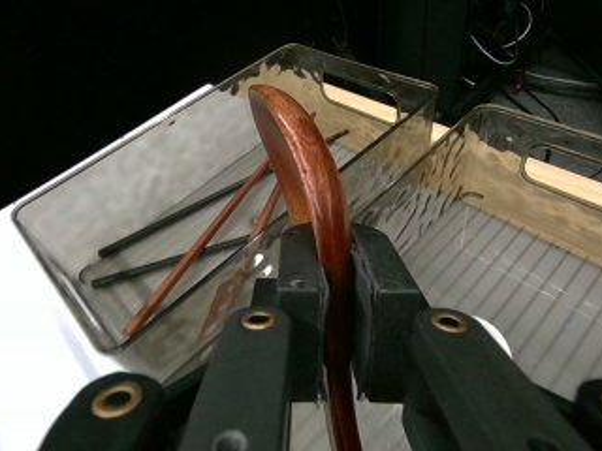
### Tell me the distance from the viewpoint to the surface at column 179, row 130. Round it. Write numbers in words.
One foot.

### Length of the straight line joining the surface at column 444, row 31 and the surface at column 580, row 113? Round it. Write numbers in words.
Two feet.

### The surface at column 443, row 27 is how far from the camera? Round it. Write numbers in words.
Four feet.

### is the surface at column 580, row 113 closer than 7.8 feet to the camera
Yes.

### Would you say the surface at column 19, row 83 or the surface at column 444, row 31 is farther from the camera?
The surface at column 444, row 31.

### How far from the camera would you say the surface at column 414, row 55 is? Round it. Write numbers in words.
Four feet.

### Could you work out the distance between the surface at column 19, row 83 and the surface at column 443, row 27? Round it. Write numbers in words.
Four feet.

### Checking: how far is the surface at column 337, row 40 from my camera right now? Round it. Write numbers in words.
Five feet.

